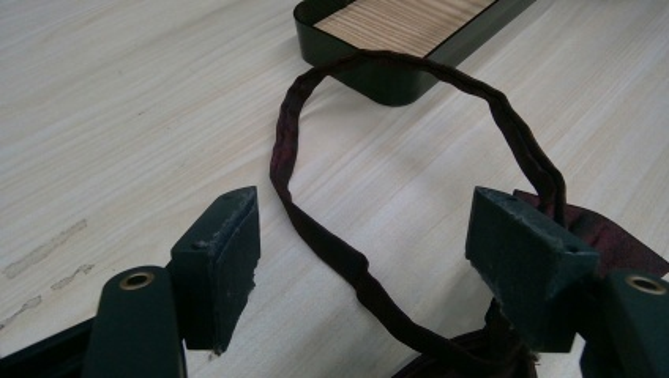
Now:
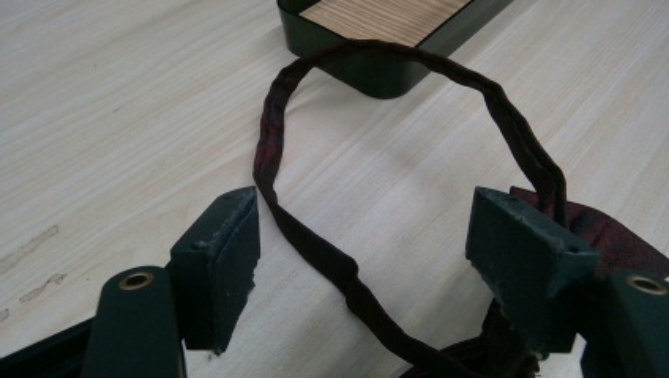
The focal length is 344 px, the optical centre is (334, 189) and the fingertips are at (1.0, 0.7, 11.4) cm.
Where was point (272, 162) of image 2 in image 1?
[287, 163]
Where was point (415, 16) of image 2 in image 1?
[425, 28]
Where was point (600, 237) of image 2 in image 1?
[598, 238]
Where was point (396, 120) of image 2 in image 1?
[406, 126]
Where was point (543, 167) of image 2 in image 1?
[544, 171]
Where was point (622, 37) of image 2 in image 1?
[625, 49]
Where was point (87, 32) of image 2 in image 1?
[113, 40]
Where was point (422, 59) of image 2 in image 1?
[430, 68]
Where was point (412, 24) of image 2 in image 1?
[421, 36]
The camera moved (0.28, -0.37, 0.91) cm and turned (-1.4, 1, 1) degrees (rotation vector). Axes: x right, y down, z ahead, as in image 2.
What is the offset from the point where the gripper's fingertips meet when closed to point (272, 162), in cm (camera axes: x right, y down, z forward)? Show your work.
Match in image 1: (287, 163)
Lens distortion: small
Without the rotation = (287, 163) rotated by (1.4, -1, -1) degrees = (280, 155)
Parallax in x = 280 - 272 = 8 px, too small to triangulate
Estimated depth ≈ 17.5 cm
Right of the camera = (x - centre x) × depth / focal length = (272 - 334) × 17.5 / 344 = -3.2 cm
Down from the camera = (y - centre y) × depth / focal length = (162 - 189) × 17.5 / 344 = -1.4 cm
From the fingertips = (right, down, depth) - fingertips = (-3.2, -1.4, 17.5) - (1.0, 0.7, 11.4) = (-4.2, -2.1, 6.1) cm
Would closing now pinch that exact spot? no
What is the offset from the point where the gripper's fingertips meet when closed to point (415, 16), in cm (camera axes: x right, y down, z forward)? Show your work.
Match in image 1: (425, 28)
Lens distortion: small
Without the rotation = (425, 28) rotated by (1.4, -1, -1) degrees = (417, 17)
Parallax in x = 417 - 415 = 2 px, too small to triangulate
Estimated depth ≈ 22.7 cm
Right of the camera = (x - centre x) × depth / focal length = (415 - 334) × 22.7 / 344 = 5.3 cm
Down from the camera = (y - centre y) × depth / focal length = (16 - 189) × 22.7 / 344 = -11.4 cm
From the fingertips = (right, down, depth) - fingertips = (5.3, -11.4, 22.7) - (1.0, 0.7, 11.4) = (4.3, -12.1, 11.3) cm
Would closing now pinch that exact spot? no
